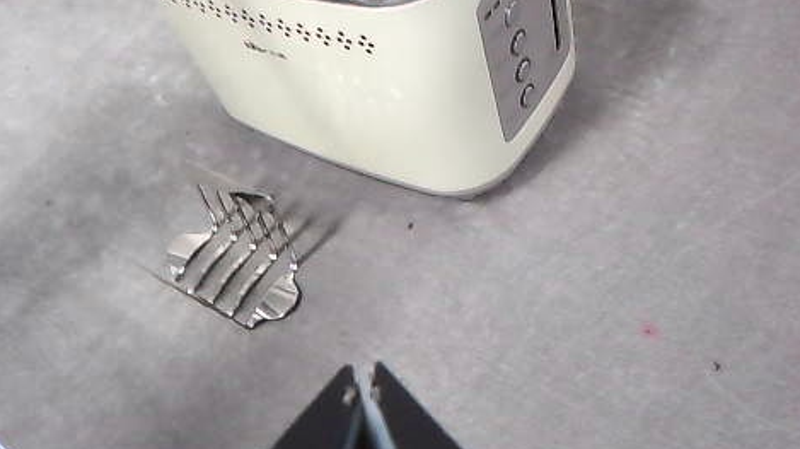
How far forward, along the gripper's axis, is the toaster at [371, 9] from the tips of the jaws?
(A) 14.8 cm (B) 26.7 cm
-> B
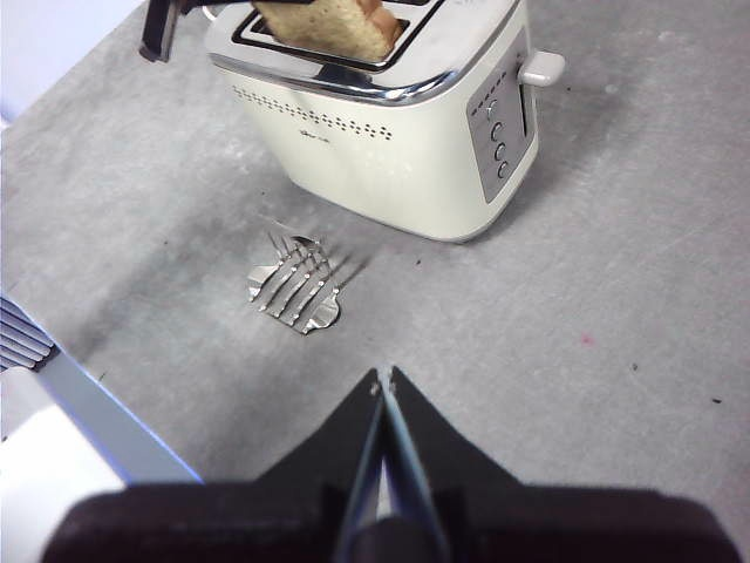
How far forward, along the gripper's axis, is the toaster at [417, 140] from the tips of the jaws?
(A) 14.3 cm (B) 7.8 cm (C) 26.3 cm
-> C
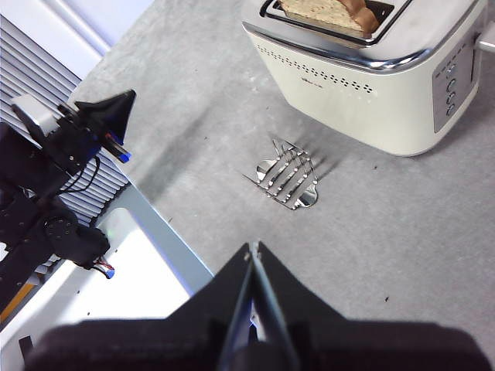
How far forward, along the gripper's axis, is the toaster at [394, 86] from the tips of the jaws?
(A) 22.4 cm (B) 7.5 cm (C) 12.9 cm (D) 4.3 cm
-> A
